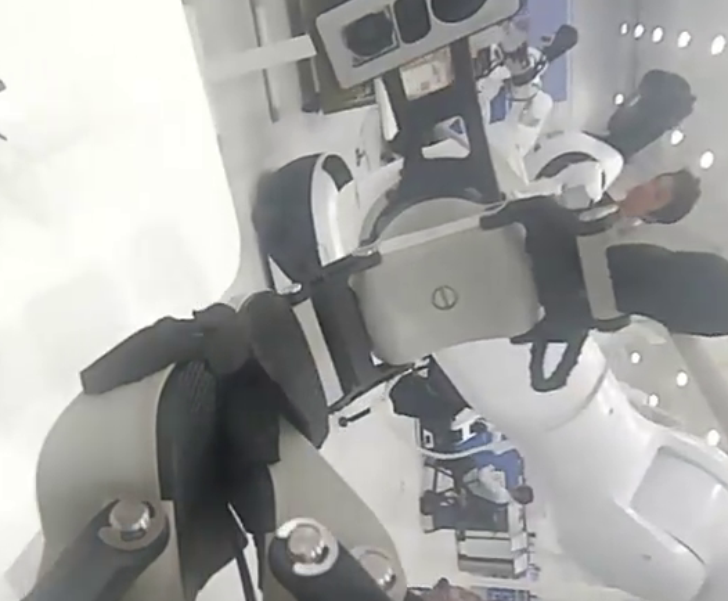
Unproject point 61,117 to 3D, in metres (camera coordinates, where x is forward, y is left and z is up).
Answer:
(0.351, 0.181, 0.106)

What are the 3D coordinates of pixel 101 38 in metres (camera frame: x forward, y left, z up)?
(0.404, 0.177, 0.169)

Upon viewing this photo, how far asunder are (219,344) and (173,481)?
0.036m

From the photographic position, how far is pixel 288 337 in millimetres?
193

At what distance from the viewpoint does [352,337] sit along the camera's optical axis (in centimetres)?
21.5

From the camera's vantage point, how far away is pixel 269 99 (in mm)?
2600

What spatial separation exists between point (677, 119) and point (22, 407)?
2314mm

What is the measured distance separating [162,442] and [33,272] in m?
0.260

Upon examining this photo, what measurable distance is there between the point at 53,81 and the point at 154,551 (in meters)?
0.347

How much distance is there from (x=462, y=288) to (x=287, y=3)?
3020mm

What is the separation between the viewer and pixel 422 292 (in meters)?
0.219

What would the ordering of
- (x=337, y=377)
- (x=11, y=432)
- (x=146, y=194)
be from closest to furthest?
1. (x=337, y=377)
2. (x=11, y=432)
3. (x=146, y=194)

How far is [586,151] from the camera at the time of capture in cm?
224.2

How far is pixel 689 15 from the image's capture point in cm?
690.9

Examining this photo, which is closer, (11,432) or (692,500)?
(11,432)

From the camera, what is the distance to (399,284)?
0.219 metres

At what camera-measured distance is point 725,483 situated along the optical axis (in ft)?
1.528

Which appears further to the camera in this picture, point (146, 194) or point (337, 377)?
point (146, 194)

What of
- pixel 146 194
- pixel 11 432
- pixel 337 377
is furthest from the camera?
pixel 146 194

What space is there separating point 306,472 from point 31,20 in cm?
34.4

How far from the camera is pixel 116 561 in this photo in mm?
78

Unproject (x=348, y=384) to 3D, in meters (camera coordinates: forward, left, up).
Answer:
(0.213, 0.008, -0.030)
